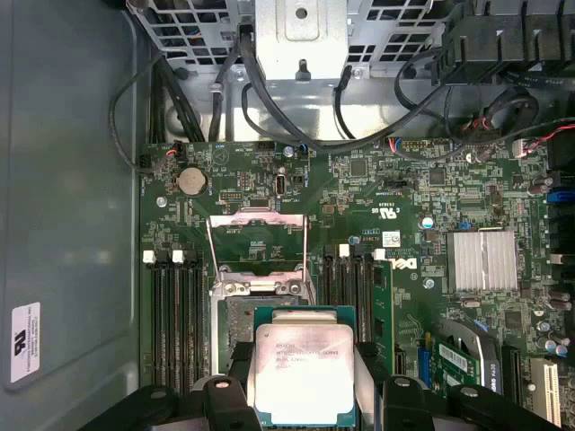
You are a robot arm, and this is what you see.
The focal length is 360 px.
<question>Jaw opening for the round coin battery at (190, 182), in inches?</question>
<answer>0.9in</answer>
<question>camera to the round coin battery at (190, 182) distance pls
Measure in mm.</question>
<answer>258mm</answer>
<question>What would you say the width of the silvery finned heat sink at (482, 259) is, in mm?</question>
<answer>46mm</answer>
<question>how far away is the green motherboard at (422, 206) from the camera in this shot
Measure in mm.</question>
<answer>262mm</answer>
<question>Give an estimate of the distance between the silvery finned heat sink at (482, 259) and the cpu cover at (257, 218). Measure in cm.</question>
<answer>16.2cm</answer>
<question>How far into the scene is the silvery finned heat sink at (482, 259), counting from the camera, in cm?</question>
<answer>24.8cm</answer>
